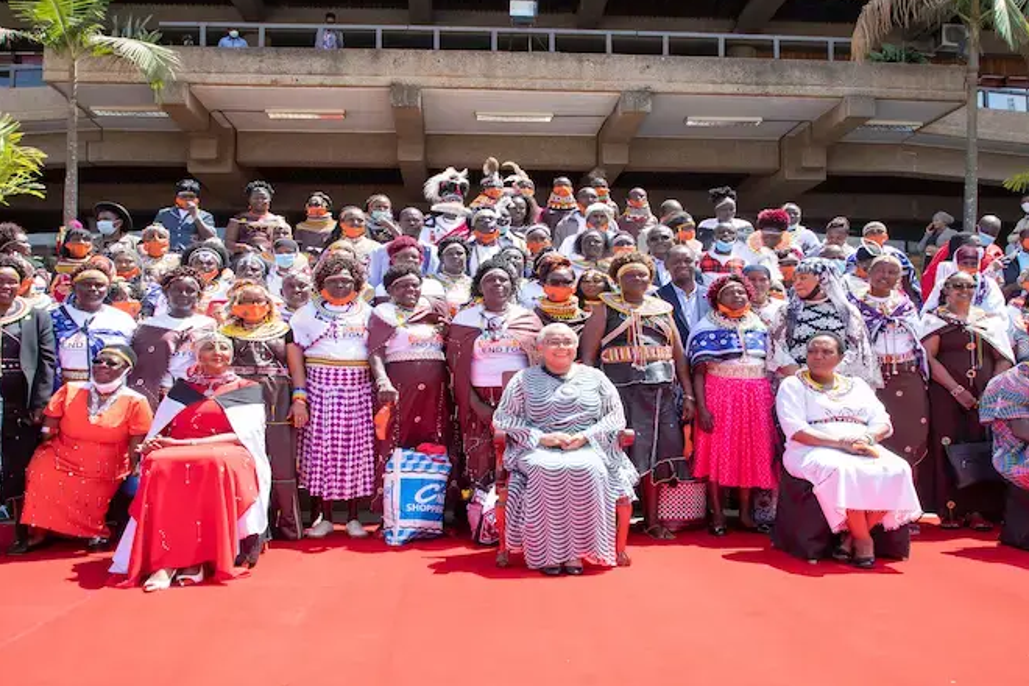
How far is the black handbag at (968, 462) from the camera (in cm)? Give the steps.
Endpoints: (946, 458), (991, 448)
True size ≈ 28.0 cm
Apparent size = √((991 − 946)² + (458 − 448)²) = 46 px
Focal length ≈ 960 px
Depth = focal length × true size / apparent size = 960 × 28.0 / 46 = 584.3 cm
